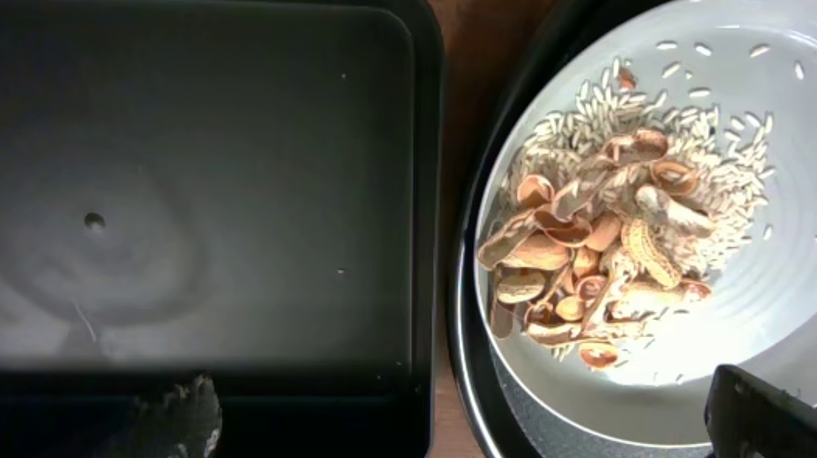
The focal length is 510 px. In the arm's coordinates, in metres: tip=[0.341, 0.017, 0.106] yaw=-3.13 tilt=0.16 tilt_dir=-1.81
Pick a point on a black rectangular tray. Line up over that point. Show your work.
Black rectangular tray: at (202, 170)
Going straight down, the gripper lands at: (454, 233)
Gap right in the picture: about -0.096 m
Gap up in the picture: about 0.020 m
Picture right, in the arm's axes = (cos(yaw), sin(yaw)) = (cos(-3.13), sin(-3.13)) = (-1.000, -0.012)
Picture up, in the arm's axes = (-sin(yaw), cos(yaw)) = (0.012, -1.000)
Move = gap right * picture right + gap up * picture up = -0.096 * (-1.000, -0.012) + 0.020 * (0.012, -1.000) = (0.096, -0.019) m
Goal = tip + move = (0.341, 0.017) + (0.096, -0.019) = (0.437, -0.002) m
Length of the move = sqrt(0.096^2 + (-0.019)^2) = 0.098 m
Lined up before the move (within 0.02 m)? 0.098 >= 0.02, so no
